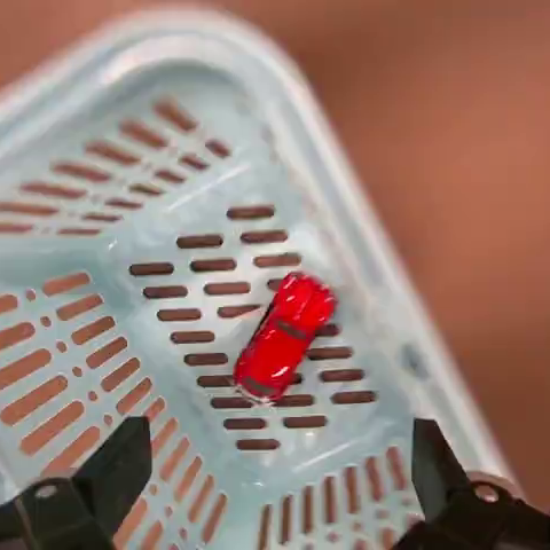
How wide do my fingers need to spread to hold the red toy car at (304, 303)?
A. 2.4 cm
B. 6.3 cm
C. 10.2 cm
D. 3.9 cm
D
